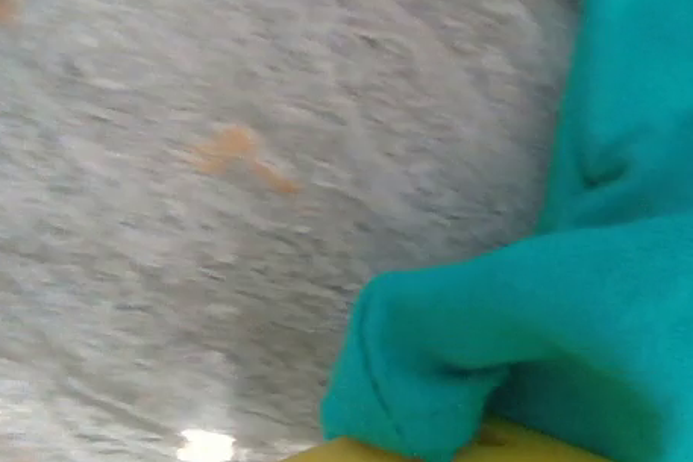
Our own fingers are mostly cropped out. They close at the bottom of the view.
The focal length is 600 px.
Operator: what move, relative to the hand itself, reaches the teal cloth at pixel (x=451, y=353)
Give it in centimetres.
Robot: 0.2 cm to the right; 2.3 cm up; 0.7 cm back
